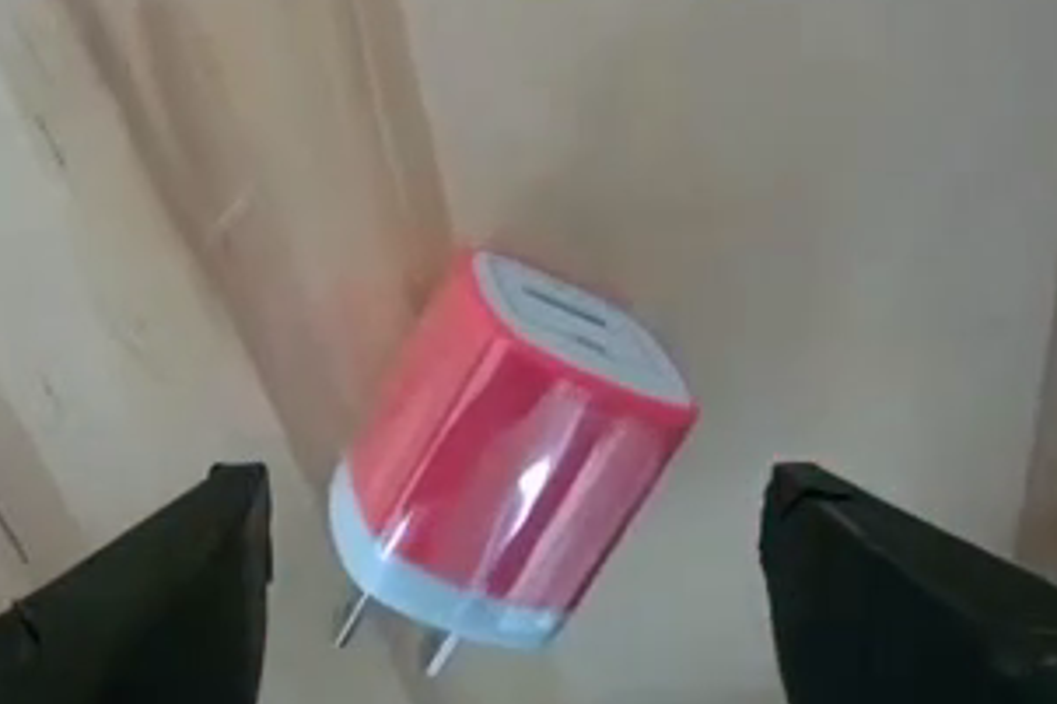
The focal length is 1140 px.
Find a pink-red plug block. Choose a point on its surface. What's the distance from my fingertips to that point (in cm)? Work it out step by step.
Where the fingertips would meet: pixel (524, 507), depth ≈ 11.0 cm
Pink-red plug block: pixel (512, 446), depth ≈ 12.1 cm
Ahead = object depth - fingertip depth = 12.1 - 11.0 = 1.1 cm
Right of the fingertips ≈ 0.0 cm
Down from the fingertips ≈ -0.4 cm
Distance = √(ahead² + right² + down²) = √(1.1² + 0.0² + (-0.4)²) = 1.2 cm
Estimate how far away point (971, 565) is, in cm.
8.1
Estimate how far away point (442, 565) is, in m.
0.125
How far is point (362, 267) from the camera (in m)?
0.140
